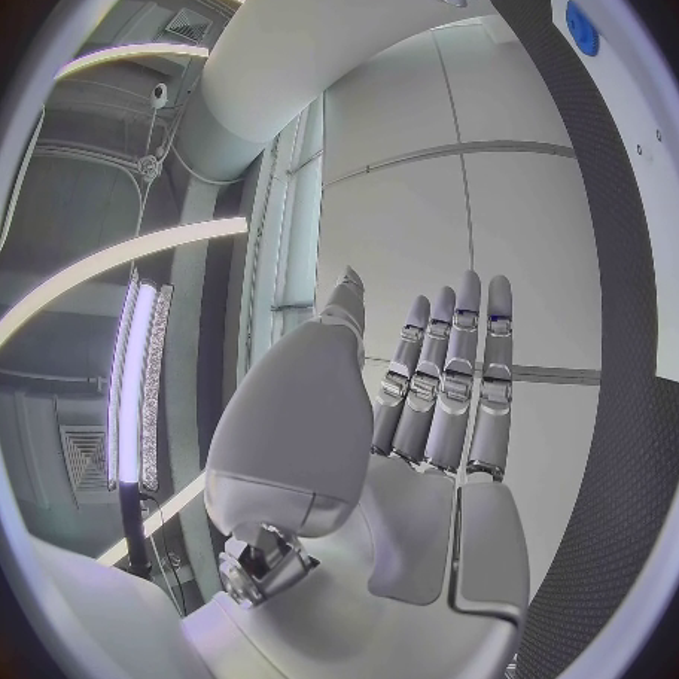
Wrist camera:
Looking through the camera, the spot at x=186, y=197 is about 1.3m away.
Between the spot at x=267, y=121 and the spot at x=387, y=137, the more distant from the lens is the spot at x=267, y=121.
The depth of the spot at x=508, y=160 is 0.6m.
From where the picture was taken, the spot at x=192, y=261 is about 1.5m away.
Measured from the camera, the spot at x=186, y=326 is 1.5m away.
